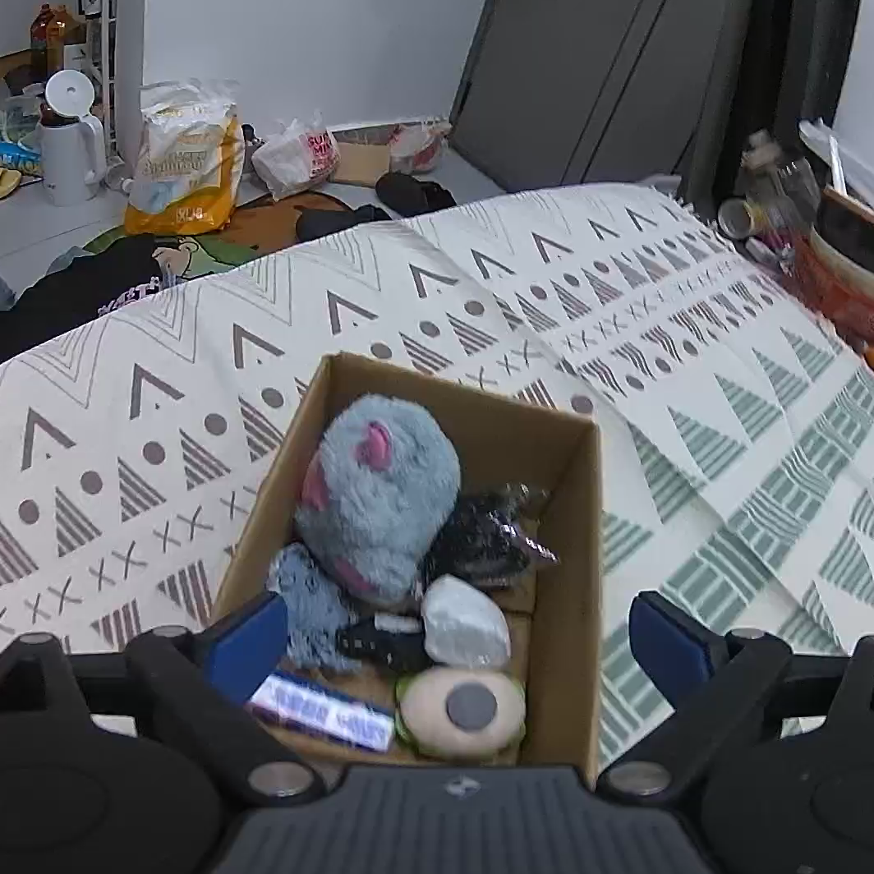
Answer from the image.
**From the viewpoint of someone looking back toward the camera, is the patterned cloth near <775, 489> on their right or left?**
Left

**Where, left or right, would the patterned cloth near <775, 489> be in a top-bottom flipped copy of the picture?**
Right

